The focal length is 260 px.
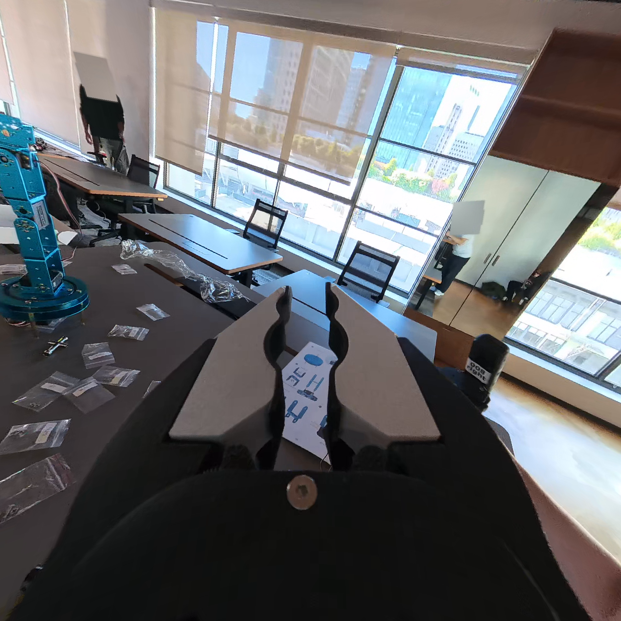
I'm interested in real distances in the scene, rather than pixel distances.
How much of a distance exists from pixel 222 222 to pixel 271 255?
7.460 feet

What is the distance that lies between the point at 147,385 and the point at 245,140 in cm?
442.3

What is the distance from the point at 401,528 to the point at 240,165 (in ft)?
15.706

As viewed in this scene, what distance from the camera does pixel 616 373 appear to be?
281.5 cm

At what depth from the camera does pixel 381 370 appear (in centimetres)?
8.2

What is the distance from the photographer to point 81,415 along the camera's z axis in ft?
1.217

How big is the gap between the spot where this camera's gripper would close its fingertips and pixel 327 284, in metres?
0.011

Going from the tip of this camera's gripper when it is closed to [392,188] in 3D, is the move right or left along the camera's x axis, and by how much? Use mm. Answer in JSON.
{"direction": "right", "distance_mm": 1019}

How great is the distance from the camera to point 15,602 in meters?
0.226

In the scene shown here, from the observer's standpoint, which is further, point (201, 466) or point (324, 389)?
point (324, 389)

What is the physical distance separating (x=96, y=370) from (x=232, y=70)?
4768 mm

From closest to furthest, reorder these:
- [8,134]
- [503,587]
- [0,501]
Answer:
[503,587] → [0,501] → [8,134]

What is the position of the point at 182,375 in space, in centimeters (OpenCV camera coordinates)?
(-3.9, 2.0, 8.0)

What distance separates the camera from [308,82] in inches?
129.13

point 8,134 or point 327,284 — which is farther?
point 8,134

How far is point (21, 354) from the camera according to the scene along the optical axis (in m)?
0.425

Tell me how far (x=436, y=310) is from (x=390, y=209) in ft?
4.703

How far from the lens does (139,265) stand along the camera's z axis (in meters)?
0.780

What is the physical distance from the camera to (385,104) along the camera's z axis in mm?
2997

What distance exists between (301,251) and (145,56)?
3702mm

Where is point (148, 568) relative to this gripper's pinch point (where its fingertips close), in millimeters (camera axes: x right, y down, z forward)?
(-25, 55, -111)

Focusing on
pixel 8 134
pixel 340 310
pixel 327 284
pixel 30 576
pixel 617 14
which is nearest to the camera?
pixel 340 310

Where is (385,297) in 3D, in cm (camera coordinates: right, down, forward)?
(97.1, -17.5, 339.5)

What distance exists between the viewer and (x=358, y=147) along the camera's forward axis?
3269 mm

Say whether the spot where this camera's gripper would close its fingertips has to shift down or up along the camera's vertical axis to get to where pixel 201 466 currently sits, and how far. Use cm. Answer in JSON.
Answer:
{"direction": "down", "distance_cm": 4.9}

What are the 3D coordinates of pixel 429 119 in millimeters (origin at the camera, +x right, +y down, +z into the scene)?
(1309, -2100, 2861)

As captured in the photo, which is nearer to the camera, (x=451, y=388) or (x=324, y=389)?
(x=451, y=388)
